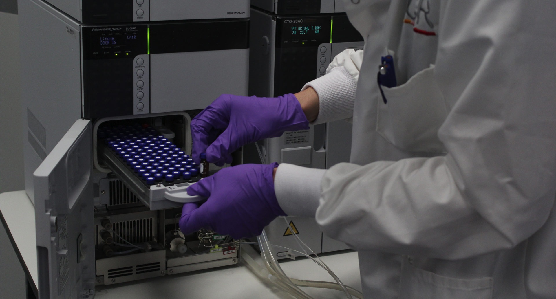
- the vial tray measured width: 0.3 ft
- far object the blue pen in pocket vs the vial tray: the vial tray
